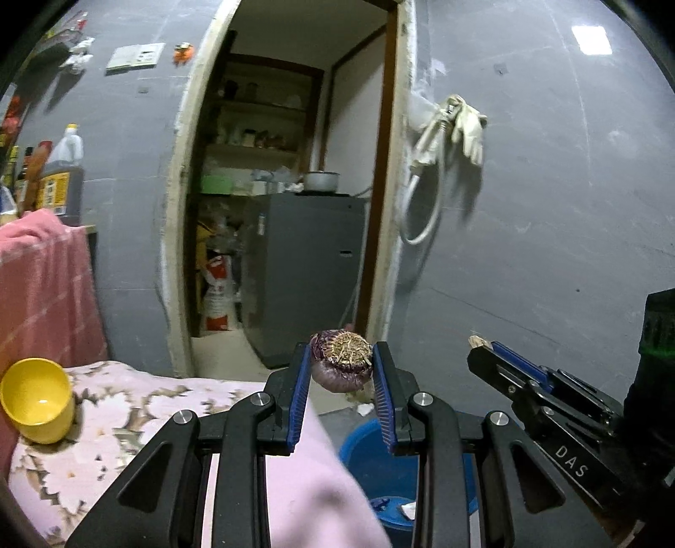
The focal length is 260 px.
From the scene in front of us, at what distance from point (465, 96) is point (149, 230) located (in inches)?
42.73

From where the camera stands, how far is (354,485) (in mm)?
226

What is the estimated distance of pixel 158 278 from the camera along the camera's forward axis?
0.576 meters

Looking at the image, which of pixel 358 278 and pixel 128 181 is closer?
pixel 128 181

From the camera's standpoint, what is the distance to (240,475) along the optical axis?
4.7cm

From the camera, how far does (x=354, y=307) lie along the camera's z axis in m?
1.350

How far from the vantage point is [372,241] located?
0.975 metres

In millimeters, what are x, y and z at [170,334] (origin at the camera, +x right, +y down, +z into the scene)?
(-489, 146, 626)

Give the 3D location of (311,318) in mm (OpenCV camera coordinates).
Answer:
(-137, 169, 1264)

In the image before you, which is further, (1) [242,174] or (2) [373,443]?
(1) [242,174]

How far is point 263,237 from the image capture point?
1.086 meters

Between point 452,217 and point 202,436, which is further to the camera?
point 452,217

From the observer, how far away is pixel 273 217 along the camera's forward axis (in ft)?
3.400

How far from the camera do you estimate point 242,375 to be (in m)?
1.167

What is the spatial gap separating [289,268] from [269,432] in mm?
1091

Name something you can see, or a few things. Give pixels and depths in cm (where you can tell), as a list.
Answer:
- blue bin (371, 460): 45.3 cm
- yellow bowl (36, 401)
- hose (441, 179): 74.5 cm
- grey fridge (308, 274): 119.3 cm
- floral pink tablecloth (127, 405)
- pink towel (42, 287)

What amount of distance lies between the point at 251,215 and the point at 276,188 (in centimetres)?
69.9

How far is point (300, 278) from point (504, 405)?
97.2 cm
